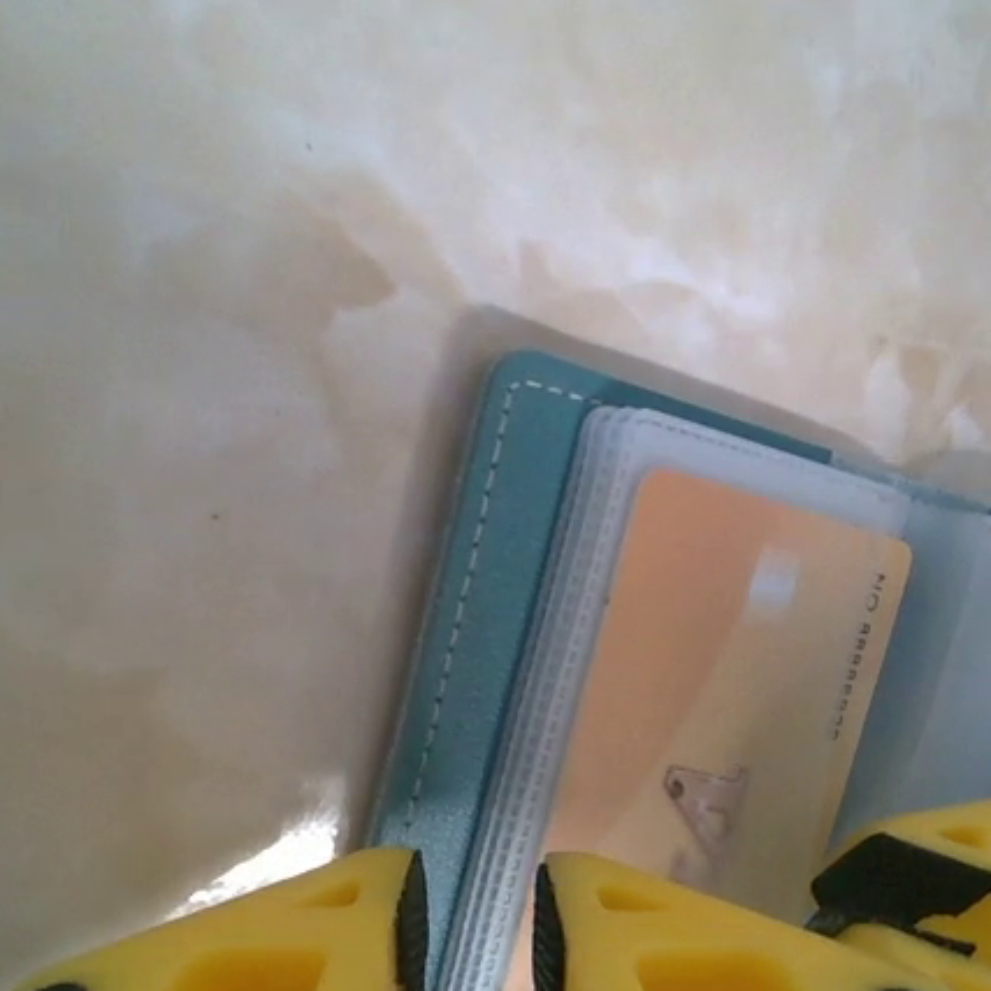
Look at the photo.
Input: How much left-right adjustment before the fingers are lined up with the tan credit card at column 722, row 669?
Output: 0.031 metres right
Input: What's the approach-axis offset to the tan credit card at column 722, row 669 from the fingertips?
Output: 0.029 metres
